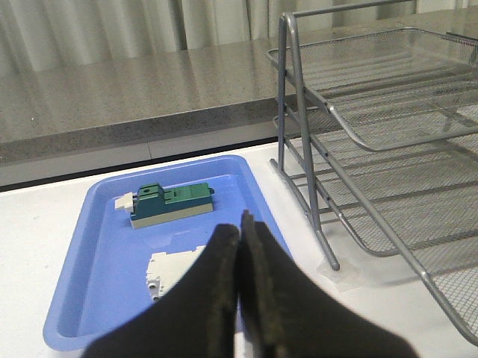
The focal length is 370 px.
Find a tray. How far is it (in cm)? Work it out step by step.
Pixel: (101, 292)
Opposite edges: (59, 279), (258, 187)
Size in pixels = √((258 − 59)² + (279 − 187)²) = 219 px
Actual size ≈ 28.6 cm
Distance from the camera = focal length × actual size ÷ size in pixels = 370 × 28.6 ÷ 219 = 48.3 cm
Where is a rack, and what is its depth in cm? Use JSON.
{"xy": [384, 164], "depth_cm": 57.2}
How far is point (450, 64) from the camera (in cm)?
52.1
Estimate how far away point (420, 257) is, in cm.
43.7
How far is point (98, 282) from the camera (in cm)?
45.8
